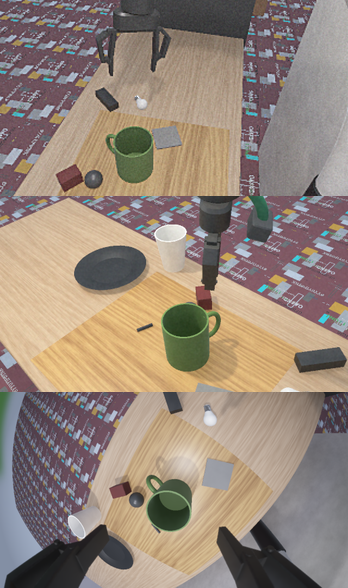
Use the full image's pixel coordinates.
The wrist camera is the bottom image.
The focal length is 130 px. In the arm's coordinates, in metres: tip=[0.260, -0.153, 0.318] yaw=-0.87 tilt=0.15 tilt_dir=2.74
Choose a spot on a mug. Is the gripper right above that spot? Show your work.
Mug: pixel (169, 504)
Going straight down, the gripper lands at: (183, 474)
Error right in the picture ~ -0.037 m
Error up in the picture ~ -0.081 m
Picture right, in the arm's axes = (cos(yaw), sin(yaw)) = (cos(-0.87), sin(-0.87)) = (0.645, -0.764)
Picture up, in the arm's axes = (-sin(yaw), cos(yaw)) = (0.764, 0.645)
Move = error right * picture right + error up * picture up = -0.037 * (0.645, -0.764) + (-0.081) * (0.764, 0.645) = (-0.086, -0.024) m
Target = tip + move = (0.260, -0.153) + (-0.086, -0.024) = (0.174, -0.177) m
Length of the move = sqrt((-0.086)**2 + (-0.024)**2) = 0.089 m
Lined up (within 0.02 m)? 0.089 >= 0.02, so no
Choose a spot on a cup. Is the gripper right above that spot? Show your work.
Cup: pixel (85, 520)
Going straight down, the gripper lands at: (183, 474)
Error right in the picture ~ -0.285 m
Error up in the picture ~ -0.122 m
Picture right, in the arm's axes = (cos(yaw), sin(yaw)) = (cos(-0.87), sin(-0.87)) = (0.645, -0.764)
Picture up, in the arm's axes = (-sin(yaw), cos(yaw)) = (0.764, 0.645)
Move = error right * picture right + error up * picture up = -0.285 * (0.645, -0.764) + (-0.122) * (0.764, 0.645) = (-0.277, 0.139) m
Target = tip + move = (0.260, -0.153) + (-0.277, 0.139) = (-0.017, -0.014) m
Length of the move = sqrt((-0.277)**2 + 0.139**2) = 0.310 m
Lined up (within 0.02 m)? 0.310 >= 0.02, so no
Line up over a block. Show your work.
Block: pixel (120, 490)
Going straight down, the gripper lands at: (183, 474)
Error right in the picture ~ -0.164 m
Error up in the picture ~ -0.036 m
Picture right, in the arm's axes = (cos(yaw), sin(yaw)) = (cos(-0.87), sin(-0.87)) = (0.645, -0.764)
Picture up, in the arm's axes = (-sin(yaw), cos(yaw)) = (0.764, 0.645)
Move = error right * picture right + error up * picture up = -0.164 * (0.645, -0.764) + (-0.036) * (0.764, 0.645) = (-0.133, 0.102) m
Target = tip + move = (0.260, -0.153) + (-0.133, 0.102) = (0.127, -0.051) m
Length of the move = sqrt((-0.133)**2 + 0.102**2) = 0.168 m
Lined up to begin with (within 0.02 m)? 0.168 >= 0.02, so no
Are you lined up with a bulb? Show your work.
Bulb: pixel (209, 416)
Going straight down, the gripper lands at: (183, 474)
Error right in the picture ~ 0.060 m
Error up in the picture ~ 0.142 m
Picture right, in the arm's axes = (cos(yaw), sin(yaw)) = (cos(-0.87), sin(-0.87)) = (0.645, -0.764)
Picture up, in the arm's axes = (-sin(yaw), cos(yaw)) = (0.764, 0.645)
Move = error right * picture right + error up * picture up = 0.060 * (0.645, -0.764) + 0.142 * (0.764, 0.645) = (0.147, 0.046) m
Target = tip + move = (0.260, -0.153) + (0.147, 0.046) = (0.407, -0.107) m
Length of the move = sqrt(0.147**2 + 0.046**2) = 0.154 m
Lined up (within 0.02 m)? 0.154 >= 0.02, so no
